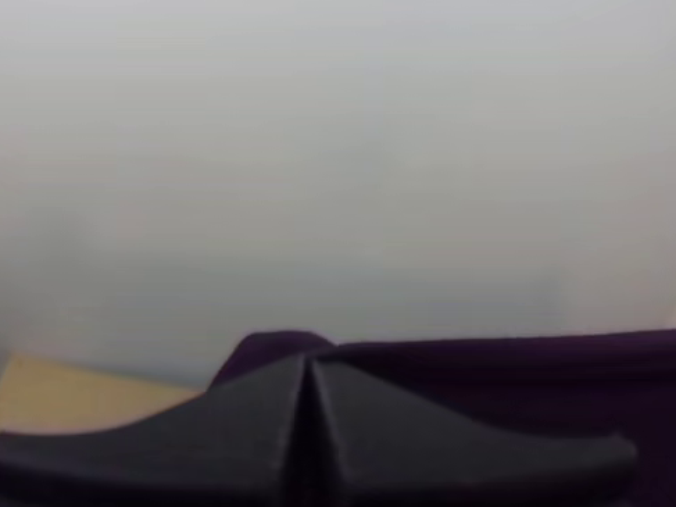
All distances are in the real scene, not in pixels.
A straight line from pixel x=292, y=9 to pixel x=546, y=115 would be 414 mm long.
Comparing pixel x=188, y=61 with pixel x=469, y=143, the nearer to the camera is pixel x=188, y=61.
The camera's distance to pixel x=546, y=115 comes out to 676 mm.
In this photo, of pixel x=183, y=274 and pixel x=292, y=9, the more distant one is pixel x=183, y=274.
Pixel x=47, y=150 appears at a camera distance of 550 mm.
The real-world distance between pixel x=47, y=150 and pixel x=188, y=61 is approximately 227 mm.
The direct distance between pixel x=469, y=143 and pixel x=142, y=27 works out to 480 mm.
